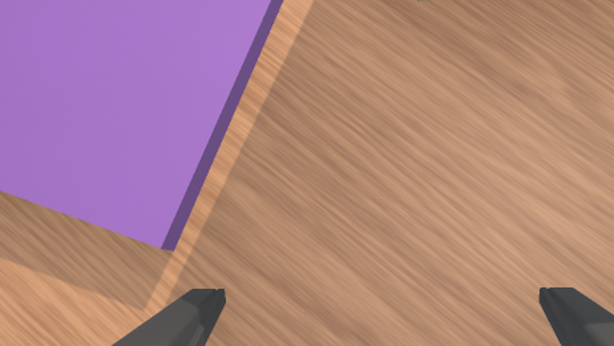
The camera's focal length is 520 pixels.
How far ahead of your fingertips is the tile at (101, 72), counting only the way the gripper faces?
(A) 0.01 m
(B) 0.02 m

(B)

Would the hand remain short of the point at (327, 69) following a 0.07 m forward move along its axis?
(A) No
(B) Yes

(A)

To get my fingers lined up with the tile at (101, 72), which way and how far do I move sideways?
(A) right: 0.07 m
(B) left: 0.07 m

(B)

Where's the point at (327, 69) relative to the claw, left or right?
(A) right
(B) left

(B)

